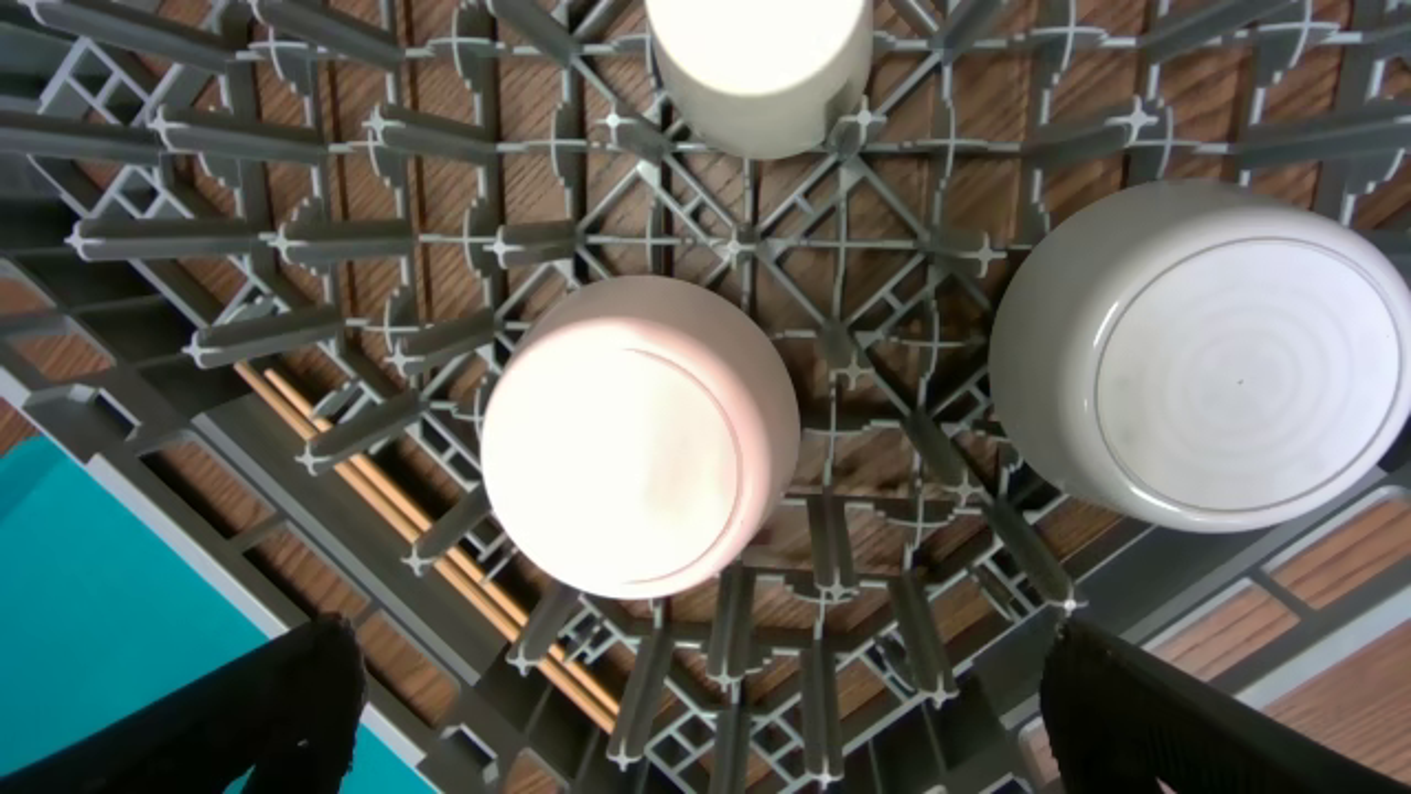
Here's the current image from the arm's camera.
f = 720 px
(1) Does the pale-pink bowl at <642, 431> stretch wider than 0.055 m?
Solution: Yes.
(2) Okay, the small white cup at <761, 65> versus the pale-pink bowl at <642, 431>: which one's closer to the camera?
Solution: small white cup
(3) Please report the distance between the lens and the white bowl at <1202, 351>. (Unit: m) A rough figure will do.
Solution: 0.21
